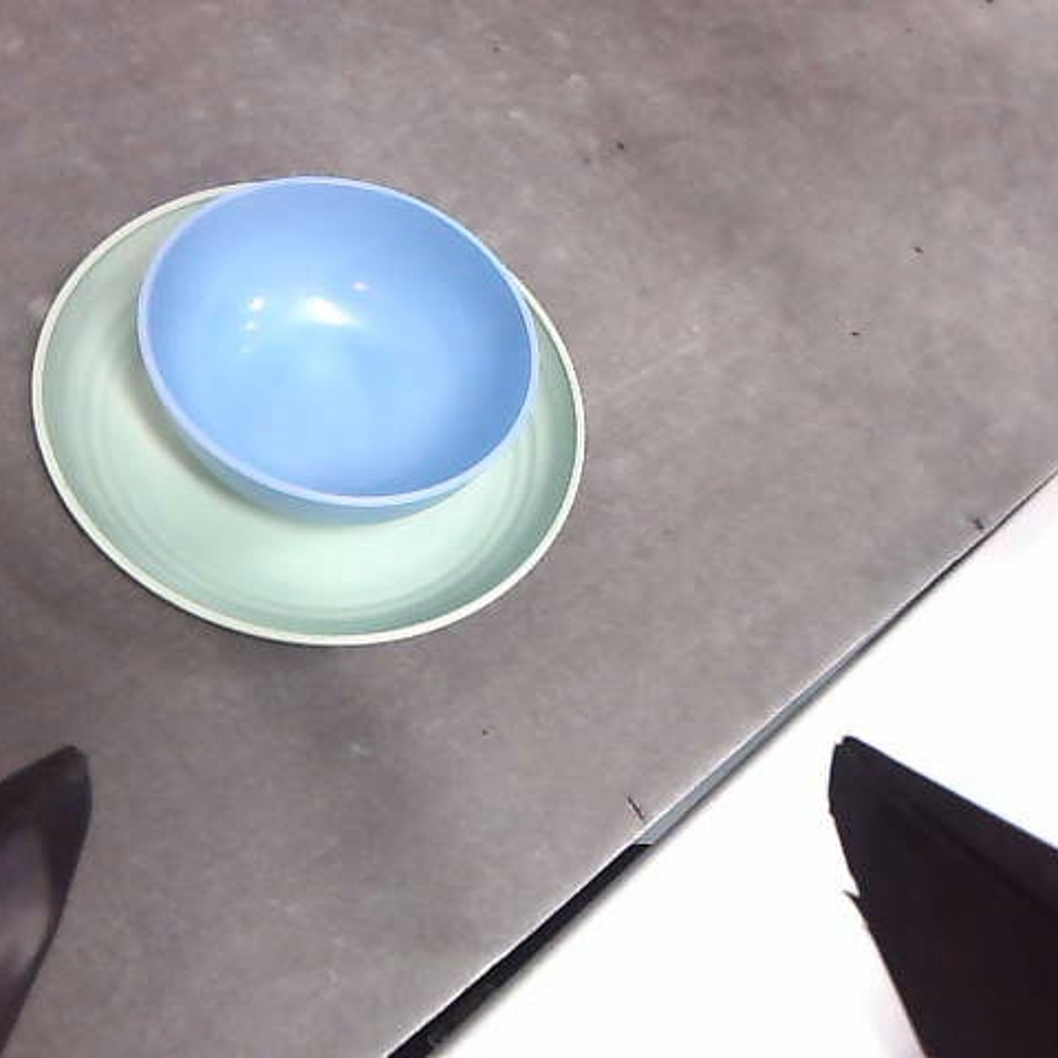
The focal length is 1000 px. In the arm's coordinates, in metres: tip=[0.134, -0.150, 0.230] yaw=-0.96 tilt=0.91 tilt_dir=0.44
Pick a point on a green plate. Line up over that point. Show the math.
Green plate: pixel (267, 574)
Going straight down, the gripper lands at: (319, 979)
Offset right in the image ≈ -0.028 m
Offset up in the image ≈ 0.129 m
Image right, in the arm's axes = (cos(yaw), sin(yaw)) = (cos(-0.96), sin(-0.96)) = (0.574, -0.819)
Image up, in the arm's axes = (-sin(yaw), cos(yaw)) = (0.819, 0.574)
Move = offset right × image right + offset up × image up = -0.028 × (0.574, -0.819) + 0.129 × (0.819, 0.574) = (0.090, 0.097) m
Goal = tip + move = (0.134, -0.150) + (0.090, 0.097) = (0.224, -0.053) m
Distance to move = √(0.090² + 0.097²) = 0.132 m
Lined up before the move (within 0.02 m)? 0.132 ≥ 0.02, so no
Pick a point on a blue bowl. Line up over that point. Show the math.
Blue bowl: pixel (338, 340)
Going straight down, the gripper lands at: (319, 979)
Offset right in the image ≈ -0.011 m
Offset up in the image ≈ 0.231 m
Image right, in the arm's axes = (cos(yaw), sin(yaw)) = (cos(-0.96), sin(-0.96)) = (0.574, -0.819)
Image up, in the arm's axes = (-sin(yaw), cos(yaw)) = (0.819, 0.574)
Move = offset right × image right + offset up × image up = -0.011 × (0.574, -0.819) + 0.231 × (0.819, 0.574) = (0.183, 0.142) m
Goal = tip + move = (0.134, -0.150) + (0.183, 0.142) = (0.317, -0.008) m
Distance to move = √(0.183² + 0.142²) = 0.232 m
Lined up before the move (within 0.02 m)? 0.232 ≥ 0.02, so no
